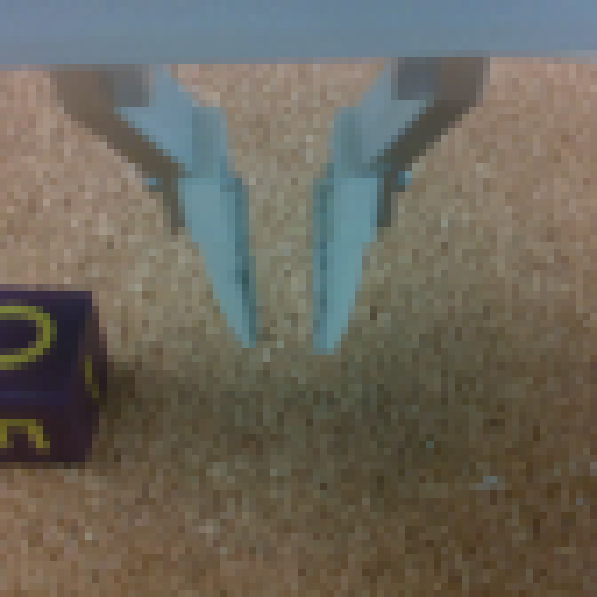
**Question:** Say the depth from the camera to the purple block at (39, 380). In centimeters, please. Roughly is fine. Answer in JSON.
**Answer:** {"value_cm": 18}

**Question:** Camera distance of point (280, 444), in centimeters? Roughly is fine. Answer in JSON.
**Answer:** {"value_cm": 21}

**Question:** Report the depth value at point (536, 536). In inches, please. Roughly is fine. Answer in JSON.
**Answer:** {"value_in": 8}

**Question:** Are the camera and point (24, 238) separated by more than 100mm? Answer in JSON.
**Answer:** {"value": true}

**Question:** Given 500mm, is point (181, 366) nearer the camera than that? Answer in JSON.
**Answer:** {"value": true}

